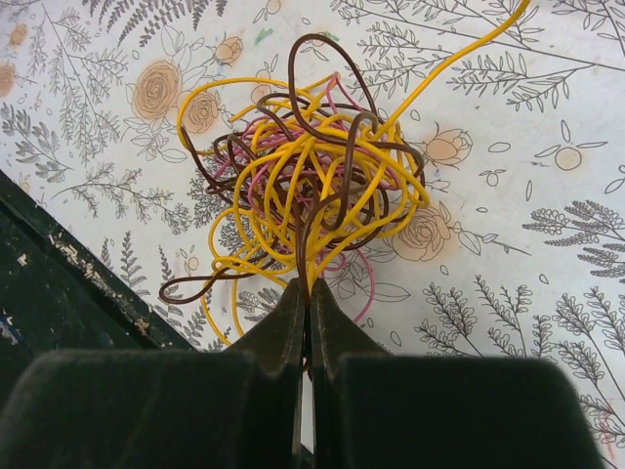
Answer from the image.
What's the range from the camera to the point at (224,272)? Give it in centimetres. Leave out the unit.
20.7

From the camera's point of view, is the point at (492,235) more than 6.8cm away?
yes

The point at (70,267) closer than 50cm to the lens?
yes

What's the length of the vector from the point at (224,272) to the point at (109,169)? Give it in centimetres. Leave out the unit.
11.8

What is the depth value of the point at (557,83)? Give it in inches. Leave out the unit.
6.1

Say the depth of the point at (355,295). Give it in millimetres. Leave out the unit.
179

